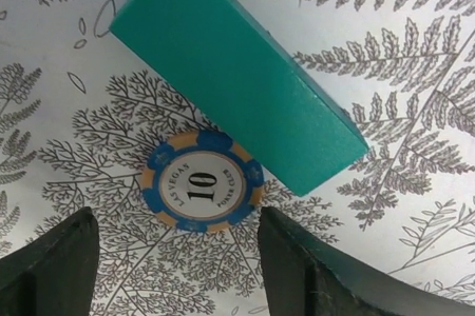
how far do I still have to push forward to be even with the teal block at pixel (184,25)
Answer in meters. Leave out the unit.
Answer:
0.014
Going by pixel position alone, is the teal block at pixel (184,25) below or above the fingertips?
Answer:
above
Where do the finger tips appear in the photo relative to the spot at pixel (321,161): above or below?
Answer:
below
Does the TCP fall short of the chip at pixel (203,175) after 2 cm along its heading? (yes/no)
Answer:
no
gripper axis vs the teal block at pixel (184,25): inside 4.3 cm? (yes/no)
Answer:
no
